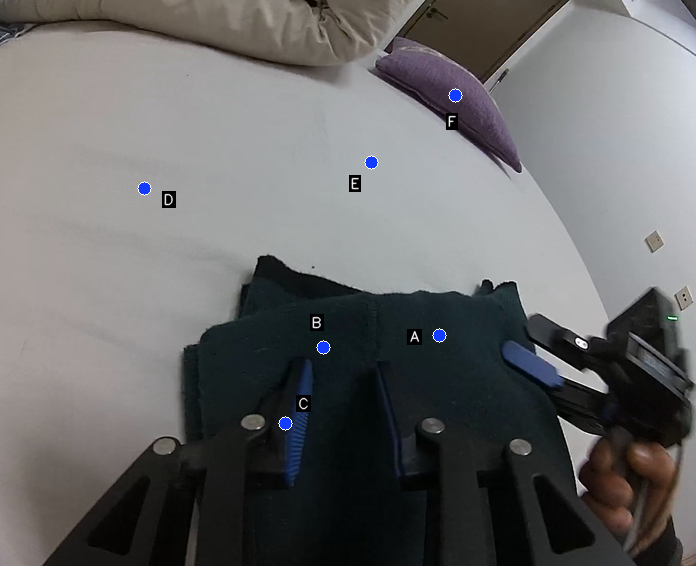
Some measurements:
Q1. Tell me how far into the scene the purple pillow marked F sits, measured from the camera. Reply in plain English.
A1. The purple pillow marked F has a depth from the camera of 55.2 cm.

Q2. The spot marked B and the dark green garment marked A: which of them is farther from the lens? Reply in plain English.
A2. Depth comparison of the spot marked B and the dark green garment marked A: the farther is the dark green garment marked A.

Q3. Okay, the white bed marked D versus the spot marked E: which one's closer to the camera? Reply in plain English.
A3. Looking at the white bed marked D and the spot marked E, what sits nearer the lens is the white bed marked D.

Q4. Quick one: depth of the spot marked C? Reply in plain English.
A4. Measured from the camera, the spot marked C is 7.8 cm away.

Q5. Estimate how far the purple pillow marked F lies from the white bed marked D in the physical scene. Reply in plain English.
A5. Going straight from the white bed marked D to the purple pillow marked F covers 66.1 cm.

